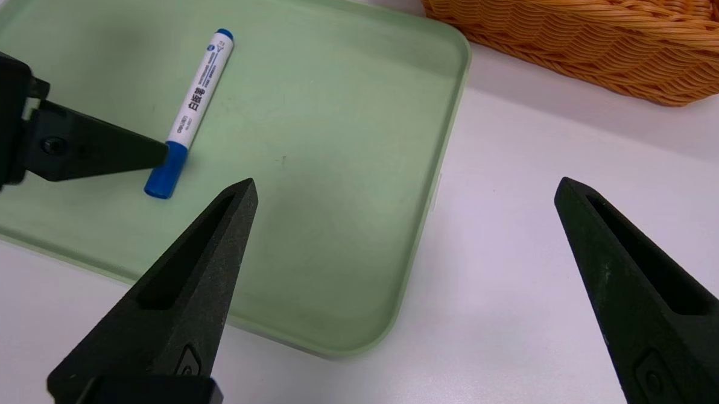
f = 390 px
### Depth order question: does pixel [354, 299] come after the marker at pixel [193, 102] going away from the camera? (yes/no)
no

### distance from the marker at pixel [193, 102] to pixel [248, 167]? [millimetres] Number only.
63

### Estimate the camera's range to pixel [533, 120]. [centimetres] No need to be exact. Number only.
30

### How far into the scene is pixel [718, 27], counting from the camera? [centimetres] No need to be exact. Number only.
22

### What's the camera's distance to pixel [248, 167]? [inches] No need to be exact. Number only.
11

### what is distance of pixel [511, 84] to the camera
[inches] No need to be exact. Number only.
12

